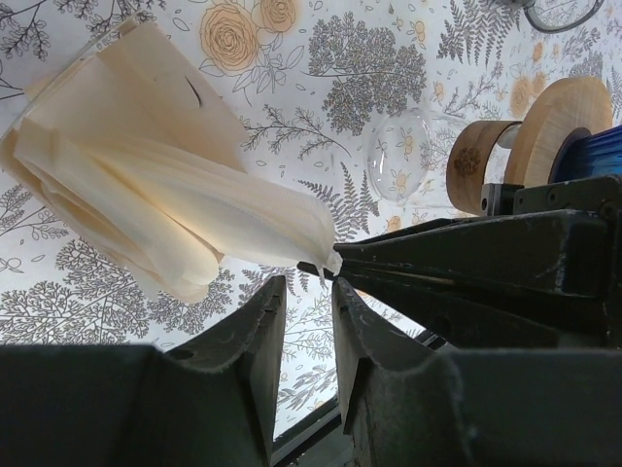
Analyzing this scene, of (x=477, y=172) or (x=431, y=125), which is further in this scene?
(x=431, y=125)

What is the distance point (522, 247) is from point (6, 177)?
234 millimetres

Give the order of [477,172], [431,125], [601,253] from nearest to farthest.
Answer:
[601,253], [477,172], [431,125]

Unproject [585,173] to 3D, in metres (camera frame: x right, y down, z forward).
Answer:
(0.153, -0.035, 0.210)

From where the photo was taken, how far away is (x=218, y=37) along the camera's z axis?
0.765 feet

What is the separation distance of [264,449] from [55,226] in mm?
183

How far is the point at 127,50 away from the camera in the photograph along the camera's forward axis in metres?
0.201

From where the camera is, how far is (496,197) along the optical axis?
17.8 centimetres

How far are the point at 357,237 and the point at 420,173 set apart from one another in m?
0.096

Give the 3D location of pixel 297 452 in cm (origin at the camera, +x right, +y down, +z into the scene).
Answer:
(-1.5, 22.0, 38.4)

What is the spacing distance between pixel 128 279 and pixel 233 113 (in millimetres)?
128

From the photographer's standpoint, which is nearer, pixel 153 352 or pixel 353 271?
pixel 153 352

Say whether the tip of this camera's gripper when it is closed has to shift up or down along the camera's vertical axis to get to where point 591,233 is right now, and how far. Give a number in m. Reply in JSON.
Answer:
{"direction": "up", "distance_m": 0.020}

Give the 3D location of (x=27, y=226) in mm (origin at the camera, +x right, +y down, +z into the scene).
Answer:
(-154, -6, 202)

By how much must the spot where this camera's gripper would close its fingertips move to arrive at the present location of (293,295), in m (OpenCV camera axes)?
(-0.015, 0.030, 0.173)

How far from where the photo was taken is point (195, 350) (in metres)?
0.076

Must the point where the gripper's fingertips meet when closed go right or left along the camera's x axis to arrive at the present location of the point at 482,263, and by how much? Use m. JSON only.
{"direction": "right", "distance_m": 0.056}

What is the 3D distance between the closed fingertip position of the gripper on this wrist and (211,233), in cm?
4.9

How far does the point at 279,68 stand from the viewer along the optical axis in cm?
26.2

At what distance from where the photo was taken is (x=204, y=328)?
0.282 m

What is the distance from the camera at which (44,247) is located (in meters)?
0.209

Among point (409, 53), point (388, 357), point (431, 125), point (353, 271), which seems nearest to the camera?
point (388, 357)

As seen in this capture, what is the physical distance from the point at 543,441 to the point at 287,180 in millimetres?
270

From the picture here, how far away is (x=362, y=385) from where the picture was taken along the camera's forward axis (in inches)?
2.81

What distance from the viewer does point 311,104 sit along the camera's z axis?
28.5 centimetres

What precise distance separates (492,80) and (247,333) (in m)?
0.426
